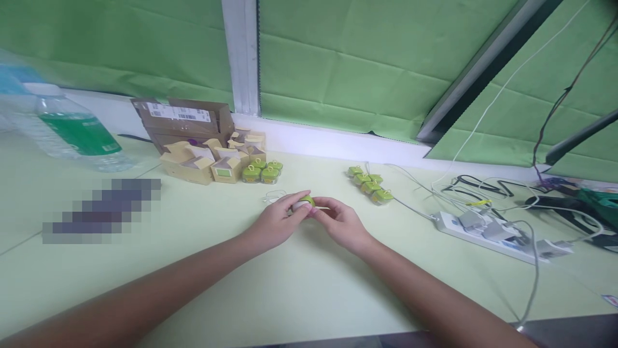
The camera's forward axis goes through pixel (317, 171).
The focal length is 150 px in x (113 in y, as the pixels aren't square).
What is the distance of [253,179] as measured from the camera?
42.4 cm

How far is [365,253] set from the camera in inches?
9.10

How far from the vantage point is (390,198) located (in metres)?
0.434

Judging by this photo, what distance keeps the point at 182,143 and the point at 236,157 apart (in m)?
0.119

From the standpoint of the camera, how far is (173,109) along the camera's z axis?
372mm

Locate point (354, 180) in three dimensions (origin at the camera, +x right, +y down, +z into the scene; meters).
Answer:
(0.122, 0.038, 0.516)

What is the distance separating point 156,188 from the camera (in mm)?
381

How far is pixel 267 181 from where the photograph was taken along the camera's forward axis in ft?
1.431

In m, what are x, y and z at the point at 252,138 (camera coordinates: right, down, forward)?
(-0.198, -0.135, 0.472)

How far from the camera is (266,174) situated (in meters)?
0.429

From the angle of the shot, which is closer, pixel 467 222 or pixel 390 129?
pixel 467 222

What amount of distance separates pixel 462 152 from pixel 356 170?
1.977 feet

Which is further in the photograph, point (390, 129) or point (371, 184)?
point (390, 129)

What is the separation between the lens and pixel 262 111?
1.983ft

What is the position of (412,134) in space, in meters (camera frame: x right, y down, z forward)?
(0.447, -0.236, 0.729)

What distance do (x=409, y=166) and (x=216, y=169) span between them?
782mm

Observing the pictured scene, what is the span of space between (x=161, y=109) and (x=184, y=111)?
0.048 meters

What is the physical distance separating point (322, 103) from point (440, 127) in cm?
54.9

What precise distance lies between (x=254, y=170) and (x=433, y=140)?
83.7cm

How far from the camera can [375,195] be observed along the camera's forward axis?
0.442m
